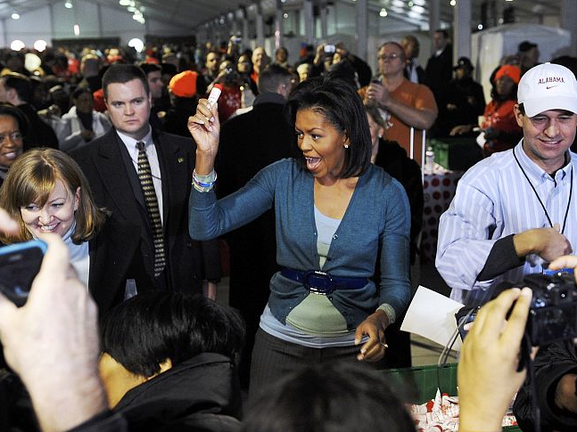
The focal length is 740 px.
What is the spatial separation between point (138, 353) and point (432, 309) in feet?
2.97

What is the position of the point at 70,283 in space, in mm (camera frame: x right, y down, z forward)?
(-286, 89, 969)

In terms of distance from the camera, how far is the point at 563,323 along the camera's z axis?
3.89ft

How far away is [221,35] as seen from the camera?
43533mm

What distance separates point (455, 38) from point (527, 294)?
11.9m

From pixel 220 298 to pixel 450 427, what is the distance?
3524 mm

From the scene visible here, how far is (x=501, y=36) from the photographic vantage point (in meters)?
10.5

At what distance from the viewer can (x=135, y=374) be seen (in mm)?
1559

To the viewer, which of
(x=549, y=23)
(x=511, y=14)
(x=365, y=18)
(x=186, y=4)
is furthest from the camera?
(x=186, y=4)

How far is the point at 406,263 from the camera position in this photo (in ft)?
7.81

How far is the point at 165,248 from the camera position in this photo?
3.27 m

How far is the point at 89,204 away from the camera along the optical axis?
8.31 ft

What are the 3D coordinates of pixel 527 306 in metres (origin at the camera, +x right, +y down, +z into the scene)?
(0.35, 0.13, 1.10)

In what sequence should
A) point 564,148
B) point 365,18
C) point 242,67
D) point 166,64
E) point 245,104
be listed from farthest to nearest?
point 365,18
point 242,67
point 166,64
point 245,104
point 564,148

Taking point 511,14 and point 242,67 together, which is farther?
point 511,14

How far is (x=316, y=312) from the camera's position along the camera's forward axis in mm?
2343

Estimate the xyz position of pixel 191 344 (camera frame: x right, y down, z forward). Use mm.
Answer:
(-206, 272, 1568)

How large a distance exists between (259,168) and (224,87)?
2.91m

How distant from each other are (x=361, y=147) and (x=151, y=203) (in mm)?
1228

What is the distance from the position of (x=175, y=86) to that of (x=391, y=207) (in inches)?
143

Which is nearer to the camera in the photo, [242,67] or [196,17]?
[242,67]

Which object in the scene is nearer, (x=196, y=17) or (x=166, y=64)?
(x=166, y=64)

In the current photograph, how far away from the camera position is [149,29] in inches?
2124
